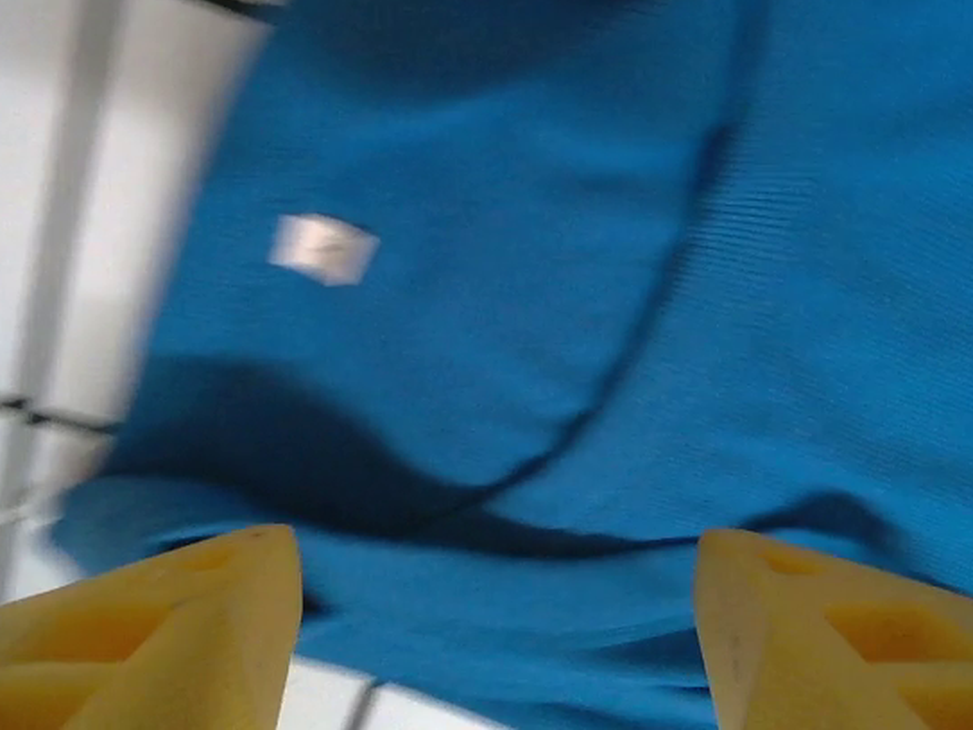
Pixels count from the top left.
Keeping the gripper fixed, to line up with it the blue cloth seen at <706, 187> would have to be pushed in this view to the left.
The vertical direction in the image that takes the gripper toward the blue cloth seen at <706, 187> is up.
